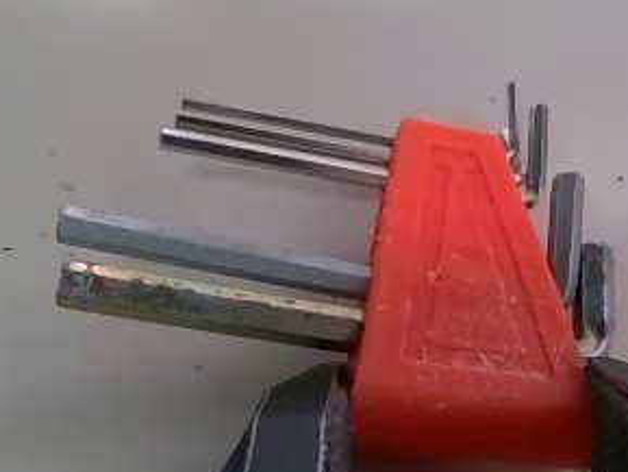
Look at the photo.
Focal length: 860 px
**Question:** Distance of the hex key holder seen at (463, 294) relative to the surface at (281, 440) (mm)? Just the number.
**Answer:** 34

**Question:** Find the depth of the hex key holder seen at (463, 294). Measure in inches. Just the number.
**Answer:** 3.9

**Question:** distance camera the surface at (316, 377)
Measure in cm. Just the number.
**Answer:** 8.7

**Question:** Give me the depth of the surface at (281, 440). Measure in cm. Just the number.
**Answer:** 7.3

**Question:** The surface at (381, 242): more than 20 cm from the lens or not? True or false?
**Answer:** false

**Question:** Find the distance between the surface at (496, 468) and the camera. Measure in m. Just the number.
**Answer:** 0.104

